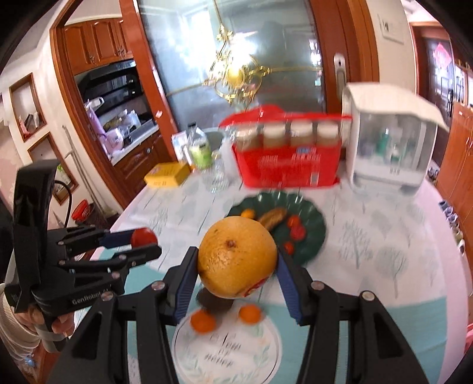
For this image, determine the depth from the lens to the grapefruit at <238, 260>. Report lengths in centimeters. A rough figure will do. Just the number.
10
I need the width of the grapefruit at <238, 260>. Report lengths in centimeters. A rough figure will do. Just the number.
5
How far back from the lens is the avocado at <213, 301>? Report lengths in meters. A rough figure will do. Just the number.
0.27
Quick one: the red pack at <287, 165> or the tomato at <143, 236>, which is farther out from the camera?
red pack
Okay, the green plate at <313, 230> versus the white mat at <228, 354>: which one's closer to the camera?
white mat
